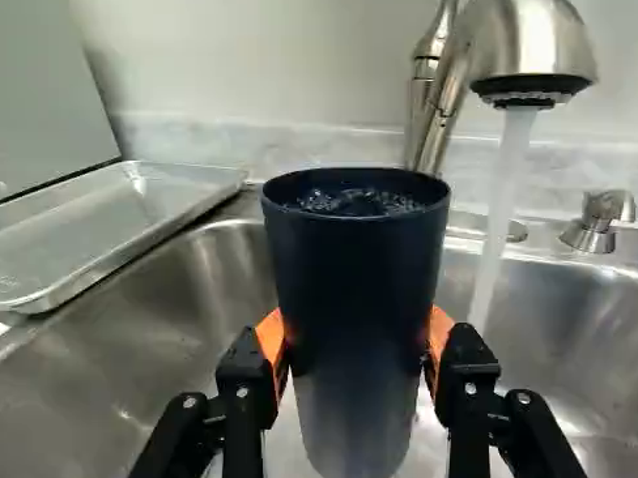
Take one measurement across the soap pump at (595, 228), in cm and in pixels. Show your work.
Actual size ~ 7.1 cm
Endpoints: (582, 251), (619, 190)
Apparent size = sqrt((619 - 582)**2 + (251 - 190)**2) = 71 px
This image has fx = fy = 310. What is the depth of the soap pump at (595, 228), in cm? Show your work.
Depth = focal length * actual size / apparent size = 310 * 7.1 / 71 = 31.0 cm
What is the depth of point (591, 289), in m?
0.328
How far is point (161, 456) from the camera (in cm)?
10.0
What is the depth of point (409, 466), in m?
0.353
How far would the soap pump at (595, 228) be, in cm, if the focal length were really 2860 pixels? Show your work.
Depth = focal length * actual size / apparent size = 2860 * 7.1 / 71 = 286.0 cm
